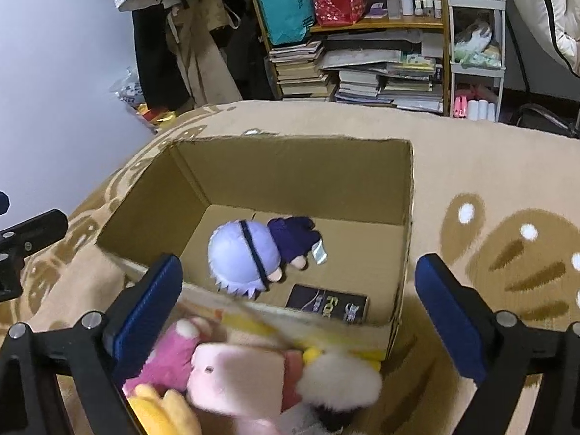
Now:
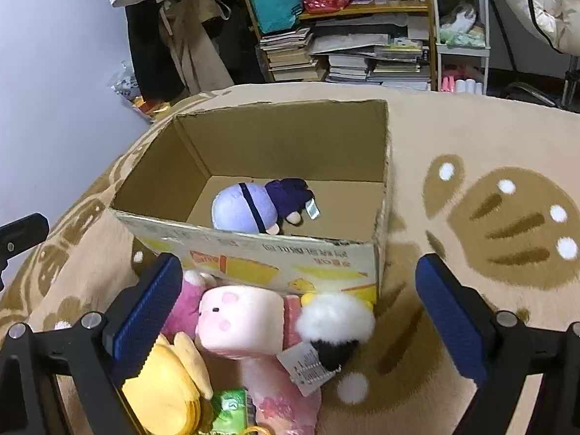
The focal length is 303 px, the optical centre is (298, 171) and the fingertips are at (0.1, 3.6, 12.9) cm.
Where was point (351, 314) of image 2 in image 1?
[357, 379]
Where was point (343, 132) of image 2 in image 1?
[359, 171]
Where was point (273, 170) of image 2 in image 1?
[278, 205]
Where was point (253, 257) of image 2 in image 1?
[251, 312]
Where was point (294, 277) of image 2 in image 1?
[297, 335]
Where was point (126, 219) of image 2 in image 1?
[113, 259]
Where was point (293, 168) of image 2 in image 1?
[301, 205]
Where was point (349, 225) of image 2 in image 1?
[359, 276]
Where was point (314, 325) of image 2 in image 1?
[317, 387]
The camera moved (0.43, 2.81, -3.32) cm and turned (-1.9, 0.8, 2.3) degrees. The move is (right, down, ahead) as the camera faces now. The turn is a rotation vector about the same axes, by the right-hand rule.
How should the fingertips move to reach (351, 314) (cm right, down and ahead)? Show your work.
Same point in image 1: (357, 379)
Lens distortion: too large to triangulate
Estimated depth: about 20.5 cm
Right of the camera: about 3.9 cm
Down from the camera: about 10.6 cm
From the fingertips = (right, down, depth) - fingertips = (3.9, 10.6, 20.5) - (0.1, 3.6, 12.9) = (3.8, 7.0, 7.6) cm
If I closed now, would that point be between the fingertips? no
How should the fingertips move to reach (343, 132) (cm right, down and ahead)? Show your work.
Same point in image 1: (359, 171)
Lens distortion: small
With the camera's turn undone = (359, 171) rotated by (1.9, -0.8, -2.3) degrees = (354, 159)
Disparity in y = 159 - 132 = 27 px
Pixels from centre = 159 - 171 = -12 px
Depth = (focal length * move down - pixels from centre * move ahead) / disparity = (303 * 2.81 - (-12) * (-3.32)) / 27 = (851.43 - 39.84) / 27 = 811.59 / 27 = 30.1 cm
Right of the camera = (x - centre x) * depth / focal length = (343 - 298) * 30.1 / 303 = 4.5 cm
Down from the camera = (y - centre y) * depth / focal length = (132 - 171) * 30.1 / 303 = -3.9 cm
From the fingertips = (right, down, depth) - fingertips = (4.5, -3.9, 30.1) - (0.1, 3.6, 12.9) = (4.4, -7.5, 17.2) cm
If I closed now, would that point be between the fingertips? no
